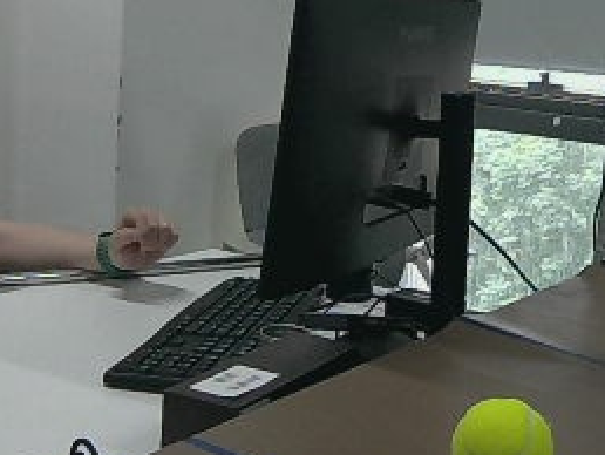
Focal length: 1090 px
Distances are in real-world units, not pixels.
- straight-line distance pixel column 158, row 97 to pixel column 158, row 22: 0.16 m
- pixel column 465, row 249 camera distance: 1.23 m
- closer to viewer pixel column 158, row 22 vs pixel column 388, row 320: pixel column 388, row 320
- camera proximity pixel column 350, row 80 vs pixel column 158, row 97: pixel column 350, row 80
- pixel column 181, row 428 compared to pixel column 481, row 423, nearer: pixel column 481, row 423
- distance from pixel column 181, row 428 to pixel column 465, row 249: 0.40 m
